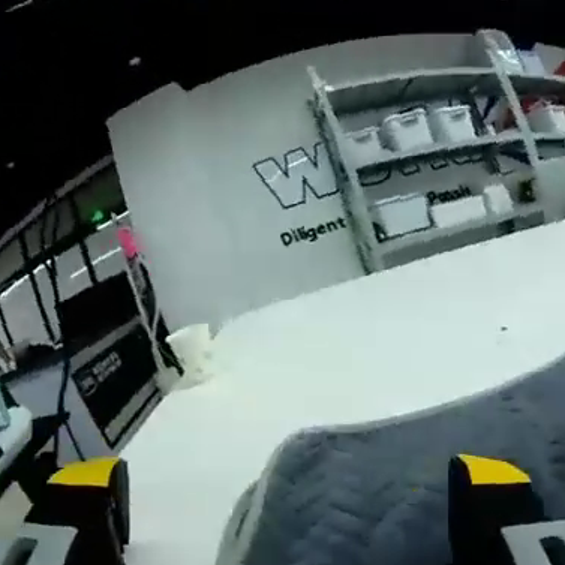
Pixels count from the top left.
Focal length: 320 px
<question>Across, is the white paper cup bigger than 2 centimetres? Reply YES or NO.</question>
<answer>YES</answer>
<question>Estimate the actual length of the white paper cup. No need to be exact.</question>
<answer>9 centimetres.</answer>
